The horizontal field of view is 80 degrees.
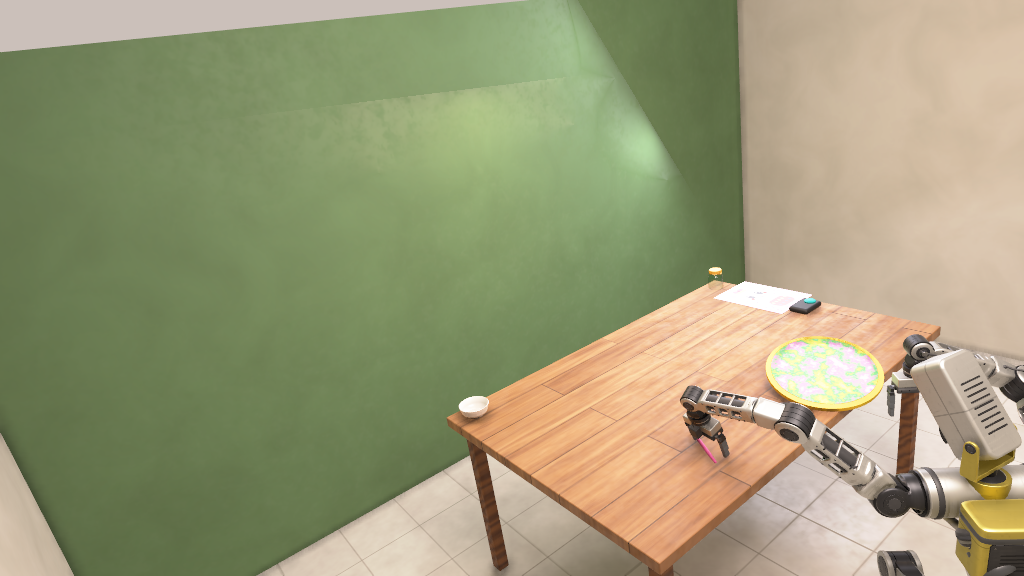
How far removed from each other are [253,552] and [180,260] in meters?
1.35

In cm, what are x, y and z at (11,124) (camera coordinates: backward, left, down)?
(-198.2, 161.9, -52.9)

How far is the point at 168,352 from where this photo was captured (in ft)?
7.81

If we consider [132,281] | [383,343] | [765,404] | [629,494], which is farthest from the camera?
[383,343]

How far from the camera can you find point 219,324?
8.118 ft

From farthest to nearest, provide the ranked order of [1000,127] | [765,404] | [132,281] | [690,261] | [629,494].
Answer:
[690,261]
[1000,127]
[132,281]
[629,494]
[765,404]

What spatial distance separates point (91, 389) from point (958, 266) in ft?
14.12

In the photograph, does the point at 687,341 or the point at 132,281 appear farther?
the point at 687,341

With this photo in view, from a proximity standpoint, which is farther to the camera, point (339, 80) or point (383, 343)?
point (383, 343)

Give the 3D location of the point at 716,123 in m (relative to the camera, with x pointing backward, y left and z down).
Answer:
(-4.123, -1.376, -1.107)

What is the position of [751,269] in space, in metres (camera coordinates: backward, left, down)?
(-4.603, -1.800, -0.139)

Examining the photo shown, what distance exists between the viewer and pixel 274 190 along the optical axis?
8.219 ft

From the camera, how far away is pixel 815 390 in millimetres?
2088

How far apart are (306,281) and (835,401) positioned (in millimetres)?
2099

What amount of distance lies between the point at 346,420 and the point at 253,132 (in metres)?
1.35

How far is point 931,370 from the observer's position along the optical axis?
1.53 metres

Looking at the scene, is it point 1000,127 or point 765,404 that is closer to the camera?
point 765,404

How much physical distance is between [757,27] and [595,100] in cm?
138.7

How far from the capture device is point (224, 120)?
2.35 meters

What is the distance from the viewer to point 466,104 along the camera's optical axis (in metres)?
2.96

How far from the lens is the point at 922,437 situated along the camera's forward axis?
2934mm

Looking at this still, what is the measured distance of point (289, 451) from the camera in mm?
2751

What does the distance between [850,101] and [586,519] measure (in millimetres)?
3175
